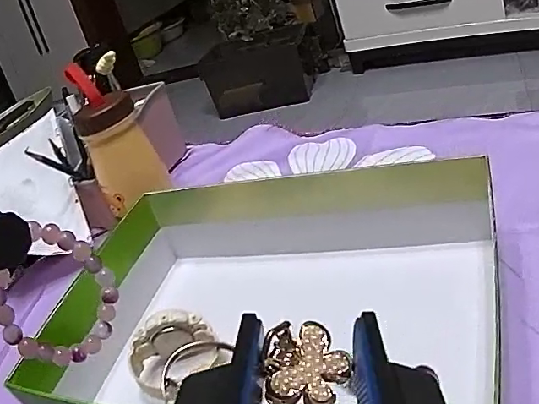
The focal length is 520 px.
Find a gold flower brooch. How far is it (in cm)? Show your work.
Location: (307, 367)
Opposite edges: (300, 402), (314, 321)
Size in pixels = √((314 − 300)² + (402 − 321)²) = 82 px
Physical size ≈ 2.0 cm
Distance from the camera = focal length × physical size ÷ size in pixels = 520 × 2.0 ÷ 82 = 12.7 cm
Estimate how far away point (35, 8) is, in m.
2.481
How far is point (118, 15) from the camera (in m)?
2.704
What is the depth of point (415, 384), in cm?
9.0
